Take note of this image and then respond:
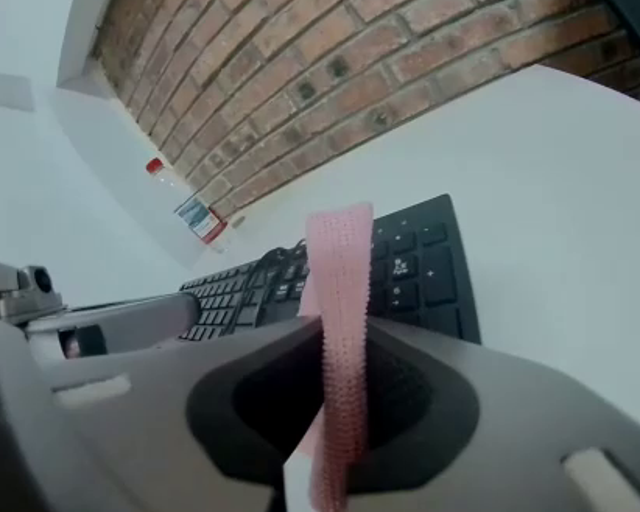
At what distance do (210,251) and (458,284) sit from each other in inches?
22.61

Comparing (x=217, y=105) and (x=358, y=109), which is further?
(x=217, y=105)

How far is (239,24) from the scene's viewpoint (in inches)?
11.86

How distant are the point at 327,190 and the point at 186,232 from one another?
54.3 cm

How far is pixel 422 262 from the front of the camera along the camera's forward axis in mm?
124

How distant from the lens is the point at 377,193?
258 mm

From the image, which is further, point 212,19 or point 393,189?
point 212,19

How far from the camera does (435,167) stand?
217 millimetres

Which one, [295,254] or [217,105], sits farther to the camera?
[217,105]

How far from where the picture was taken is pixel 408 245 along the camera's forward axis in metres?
0.137

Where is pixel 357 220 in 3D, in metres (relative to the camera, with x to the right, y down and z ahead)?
(0.017, -0.016, 0.103)

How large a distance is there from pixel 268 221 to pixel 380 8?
421 millimetres

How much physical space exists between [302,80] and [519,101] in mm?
360

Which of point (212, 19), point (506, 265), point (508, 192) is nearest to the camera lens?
point (506, 265)

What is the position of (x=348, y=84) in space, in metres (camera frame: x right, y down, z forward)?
(0.046, -0.300, 0.342)

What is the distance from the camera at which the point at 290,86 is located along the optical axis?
37.4 cm

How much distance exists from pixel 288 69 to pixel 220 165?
0.329 meters

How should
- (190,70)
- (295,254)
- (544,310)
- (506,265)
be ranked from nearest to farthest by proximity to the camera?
1. (544,310)
2. (506,265)
3. (295,254)
4. (190,70)

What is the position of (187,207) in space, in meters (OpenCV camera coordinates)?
(-0.252, -0.083, 0.413)

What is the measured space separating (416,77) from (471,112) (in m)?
0.128

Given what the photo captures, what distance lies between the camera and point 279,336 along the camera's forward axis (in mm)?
86

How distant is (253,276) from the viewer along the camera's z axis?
0.246 metres

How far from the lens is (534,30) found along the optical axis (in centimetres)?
16.6
